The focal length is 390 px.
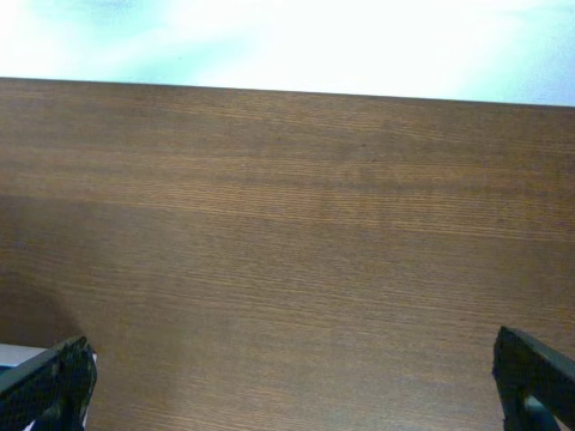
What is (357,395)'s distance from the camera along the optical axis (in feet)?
1.194

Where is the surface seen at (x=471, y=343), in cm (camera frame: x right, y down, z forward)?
(17.3, 12.0, 36.9)

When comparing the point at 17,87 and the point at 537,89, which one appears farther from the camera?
the point at 17,87

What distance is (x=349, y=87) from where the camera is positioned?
42.9cm

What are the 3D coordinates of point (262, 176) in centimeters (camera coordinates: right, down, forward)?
(-2.7, -4.2, 42.2)

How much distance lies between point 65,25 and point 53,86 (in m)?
0.122

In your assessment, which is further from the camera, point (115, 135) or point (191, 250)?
point (115, 135)

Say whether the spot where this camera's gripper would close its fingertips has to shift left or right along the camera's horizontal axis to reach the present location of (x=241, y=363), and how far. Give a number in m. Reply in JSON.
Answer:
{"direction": "left", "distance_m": 0.043}

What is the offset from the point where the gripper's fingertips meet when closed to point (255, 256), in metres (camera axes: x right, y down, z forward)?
(-0.031, 0.008, 0.307)

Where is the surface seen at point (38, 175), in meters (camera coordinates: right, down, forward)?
(-0.288, -0.047, 0.442)

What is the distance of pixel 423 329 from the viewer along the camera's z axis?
374mm

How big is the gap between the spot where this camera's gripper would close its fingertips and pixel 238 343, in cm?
30.5

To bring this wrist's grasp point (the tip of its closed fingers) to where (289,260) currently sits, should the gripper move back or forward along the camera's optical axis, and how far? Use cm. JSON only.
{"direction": "forward", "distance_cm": 30.4}

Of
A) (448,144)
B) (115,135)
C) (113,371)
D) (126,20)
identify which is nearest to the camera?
(126,20)

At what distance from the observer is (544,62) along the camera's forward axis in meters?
0.356

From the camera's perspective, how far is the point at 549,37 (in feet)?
1.062

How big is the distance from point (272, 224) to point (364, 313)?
0.421 ft

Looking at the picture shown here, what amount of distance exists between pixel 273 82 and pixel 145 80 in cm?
15.6

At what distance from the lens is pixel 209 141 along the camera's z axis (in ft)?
1.433

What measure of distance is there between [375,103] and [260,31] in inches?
6.01

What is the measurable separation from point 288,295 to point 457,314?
0.537 ft

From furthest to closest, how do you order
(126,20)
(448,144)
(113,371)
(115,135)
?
1. (115,135)
2. (448,144)
3. (113,371)
4. (126,20)

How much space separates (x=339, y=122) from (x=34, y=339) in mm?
398

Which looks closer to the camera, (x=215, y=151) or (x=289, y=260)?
(x=289, y=260)

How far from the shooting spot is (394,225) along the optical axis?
1.313ft

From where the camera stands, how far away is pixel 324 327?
15.00 inches

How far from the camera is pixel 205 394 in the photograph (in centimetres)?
37.3
